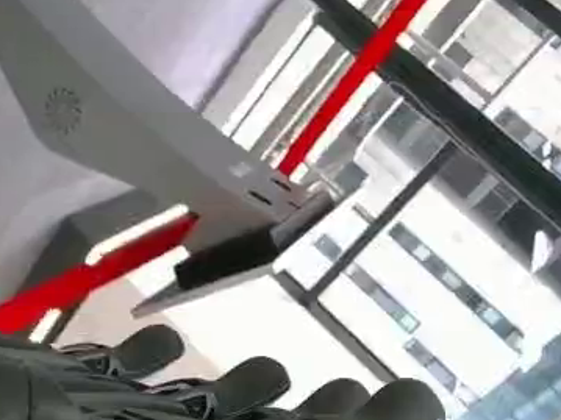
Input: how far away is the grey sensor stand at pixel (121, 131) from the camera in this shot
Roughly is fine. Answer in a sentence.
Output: The camera is separated from the grey sensor stand at pixel (121, 131) by 1.2 meters.
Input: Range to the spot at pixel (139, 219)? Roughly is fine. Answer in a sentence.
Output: The distance from the camera to the spot at pixel (139, 219) is 3.4 meters.
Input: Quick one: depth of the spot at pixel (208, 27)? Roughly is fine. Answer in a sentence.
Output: The distance between the lens and the spot at pixel (208, 27) is 2.5 meters.
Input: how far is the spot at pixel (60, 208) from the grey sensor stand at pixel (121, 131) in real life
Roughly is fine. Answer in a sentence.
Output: From the grey sensor stand at pixel (121, 131) to the spot at pixel (60, 208) it is 1.9 meters.
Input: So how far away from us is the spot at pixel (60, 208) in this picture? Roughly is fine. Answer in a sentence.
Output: The image puts the spot at pixel (60, 208) at a depth of 3.0 meters.
